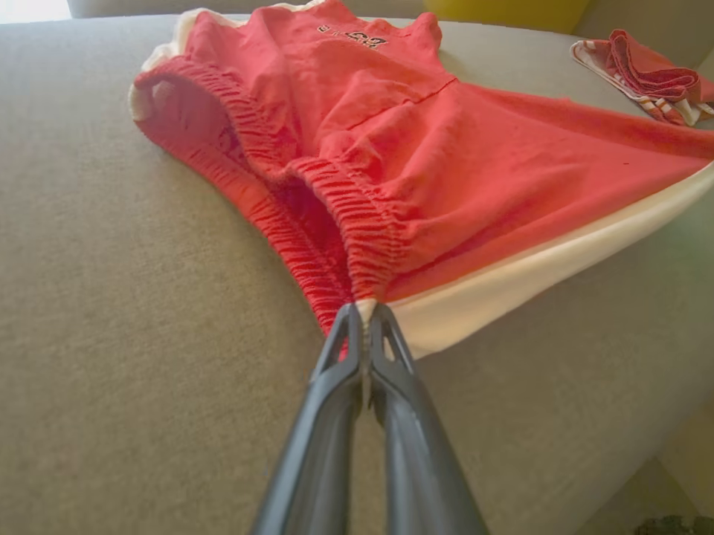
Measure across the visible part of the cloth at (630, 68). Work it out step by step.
Real size ≈ 17.9 cm
Opposite edges: (581, 40), (712, 116)
Size in the image = √((712 − 581)² + (116 − 40)²) = 151 px
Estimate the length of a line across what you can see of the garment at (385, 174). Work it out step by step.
Real size ≈ 24.1 cm
Opposite edges: (136, 78), (602, 258)
Size in the image = √((602 − 136)² + (258 − 78)²) = 500 px
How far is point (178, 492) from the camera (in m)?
0.120
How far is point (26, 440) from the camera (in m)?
0.115
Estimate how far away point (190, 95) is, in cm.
18.9
